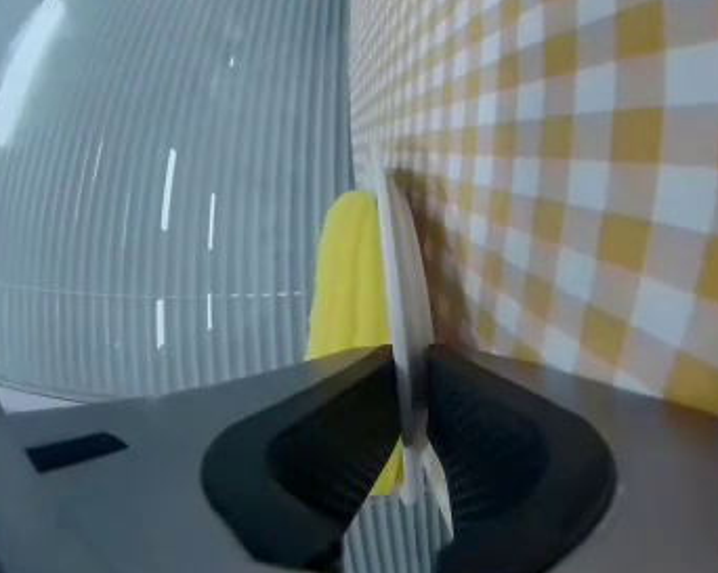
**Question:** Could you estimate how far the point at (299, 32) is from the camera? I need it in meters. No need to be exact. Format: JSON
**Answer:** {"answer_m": 0.45}

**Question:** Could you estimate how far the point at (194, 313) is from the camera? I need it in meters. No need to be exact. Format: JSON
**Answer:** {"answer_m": 0.46}

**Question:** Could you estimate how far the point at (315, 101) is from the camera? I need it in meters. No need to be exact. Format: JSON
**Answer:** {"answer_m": 0.47}

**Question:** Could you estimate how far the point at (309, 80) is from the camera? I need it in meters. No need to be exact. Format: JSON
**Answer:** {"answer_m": 0.46}

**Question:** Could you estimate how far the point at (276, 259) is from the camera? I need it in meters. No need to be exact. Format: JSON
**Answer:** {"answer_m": 0.47}

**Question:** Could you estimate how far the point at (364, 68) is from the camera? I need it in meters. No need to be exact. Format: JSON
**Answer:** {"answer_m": 0.28}

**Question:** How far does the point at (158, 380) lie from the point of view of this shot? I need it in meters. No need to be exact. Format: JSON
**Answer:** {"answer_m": 0.45}

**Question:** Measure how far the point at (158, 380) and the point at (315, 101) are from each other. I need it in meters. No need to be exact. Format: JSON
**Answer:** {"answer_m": 0.49}

